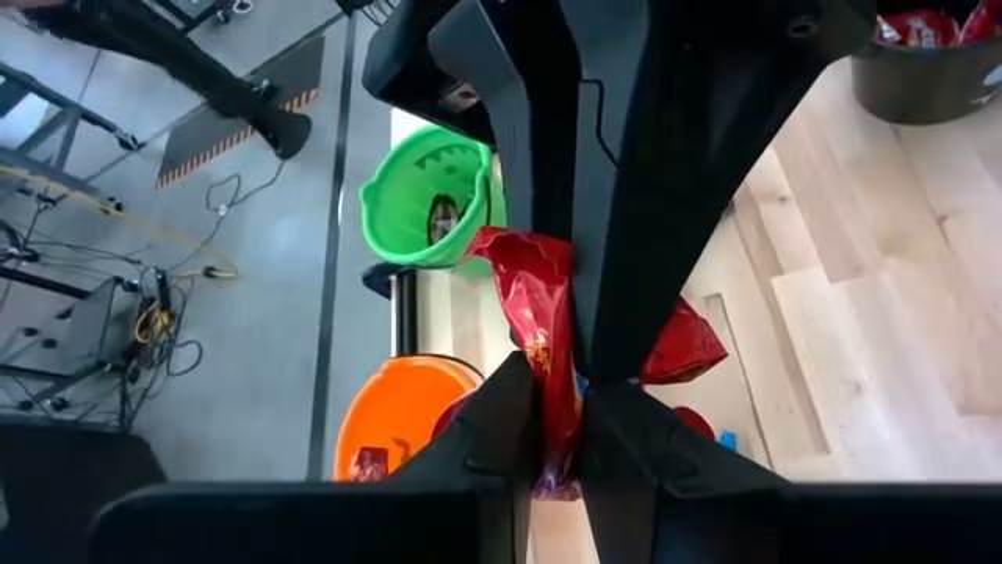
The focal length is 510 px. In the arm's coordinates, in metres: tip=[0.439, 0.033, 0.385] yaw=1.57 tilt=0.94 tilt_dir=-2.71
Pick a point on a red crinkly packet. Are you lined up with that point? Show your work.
Red crinkly packet: pixel (539, 368)
Spot straight below the gripper: (552, 375)
Gap right in the image ≈ 0.004 m
Gap up in the image ≈ -0.004 m
Image right, in the arm's axes = (cos(yaw), sin(yaw)) = (cos(1.57), sin(1.57)) = (0.001, 1.000)
Image up, in the arm's axes = (-sin(yaw), cos(yaw)) = (-1.000, 0.001)
Move = gap right × image right + gap up × image up = 0.004 × (0.001, 1.000) + (-0.004) × (-1.000, 0.001) = (0.004, 0.004) m
Target = tip + move = (0.439, 0.033) + (0.004, 0.004) = (0.443, 0.037) m
Distance to move = √(0.004² + 0.004²) = 0.006 m
Lined up (within 0.02 m)? 0.006 < 0.02, so yes
